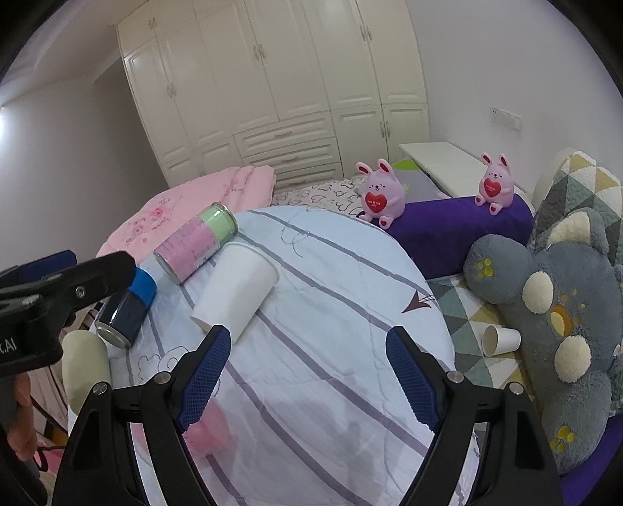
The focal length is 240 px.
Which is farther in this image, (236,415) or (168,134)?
(168,134)

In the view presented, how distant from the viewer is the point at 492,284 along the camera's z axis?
0.47 meters

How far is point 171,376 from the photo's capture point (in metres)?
0.07

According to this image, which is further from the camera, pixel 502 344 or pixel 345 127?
pixel 345 127

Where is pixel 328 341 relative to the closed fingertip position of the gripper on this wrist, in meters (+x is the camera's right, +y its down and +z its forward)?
(0.018, 0.031, 0.081)

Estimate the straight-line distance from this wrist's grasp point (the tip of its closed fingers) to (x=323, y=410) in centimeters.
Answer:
8.2

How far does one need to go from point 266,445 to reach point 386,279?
199 mm

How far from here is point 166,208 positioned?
1150 millimetres

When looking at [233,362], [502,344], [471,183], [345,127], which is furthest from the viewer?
[345,127]

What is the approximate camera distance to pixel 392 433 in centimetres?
13.5

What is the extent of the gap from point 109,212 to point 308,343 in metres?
3.13

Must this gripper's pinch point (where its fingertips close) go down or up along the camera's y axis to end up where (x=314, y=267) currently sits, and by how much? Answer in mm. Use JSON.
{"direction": "up", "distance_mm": 35}

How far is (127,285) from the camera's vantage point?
9.3cm

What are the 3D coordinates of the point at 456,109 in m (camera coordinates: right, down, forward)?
(0.937, -0.985, 1.049)

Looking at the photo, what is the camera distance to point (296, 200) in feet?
4.73

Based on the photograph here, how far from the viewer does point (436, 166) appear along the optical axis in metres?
1.02

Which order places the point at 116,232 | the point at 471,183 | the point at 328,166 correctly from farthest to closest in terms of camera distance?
the point at 328,166, the point at 116,232, the point at 471,183

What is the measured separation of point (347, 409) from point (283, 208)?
13.75 inches

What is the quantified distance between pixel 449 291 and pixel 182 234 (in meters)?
0.64

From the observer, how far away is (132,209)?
249.9 centimetres

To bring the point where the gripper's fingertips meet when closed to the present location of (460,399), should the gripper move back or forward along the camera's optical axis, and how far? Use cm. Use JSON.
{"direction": "back", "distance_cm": 7.0}

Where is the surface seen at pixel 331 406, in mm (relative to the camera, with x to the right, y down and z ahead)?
(19, 108, 164)

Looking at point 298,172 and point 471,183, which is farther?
point 298,172

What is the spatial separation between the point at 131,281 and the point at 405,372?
13.4cm

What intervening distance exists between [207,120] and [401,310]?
2043mm

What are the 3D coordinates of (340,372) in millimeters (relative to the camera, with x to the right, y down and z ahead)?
(27, 87, 184)

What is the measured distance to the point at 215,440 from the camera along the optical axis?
0.14 metres
